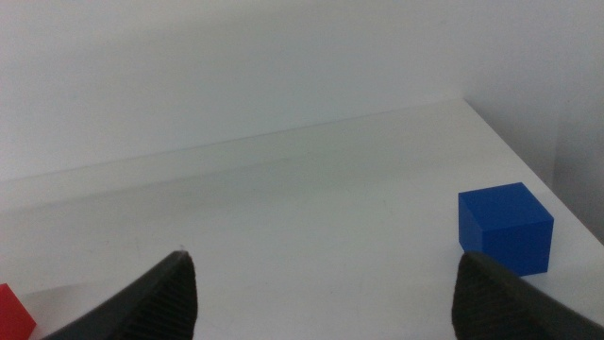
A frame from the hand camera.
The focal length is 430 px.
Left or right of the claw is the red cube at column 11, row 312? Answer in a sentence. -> In this image, the red cube at column 11, row 312 sits on the gripper's left.
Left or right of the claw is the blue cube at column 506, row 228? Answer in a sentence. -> In this image, the blue cube at column 506, row 228 sits on the gripper's right.
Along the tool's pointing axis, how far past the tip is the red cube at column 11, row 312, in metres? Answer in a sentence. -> For the fingertips to be even with the red cube at column 11, row 312, the arm must advance 0.184 metres.
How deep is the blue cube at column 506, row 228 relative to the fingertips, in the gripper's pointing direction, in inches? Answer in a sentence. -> The gripper's remaining advance to be level with the blue cube at column 506, row 228 is 6.2 inches.
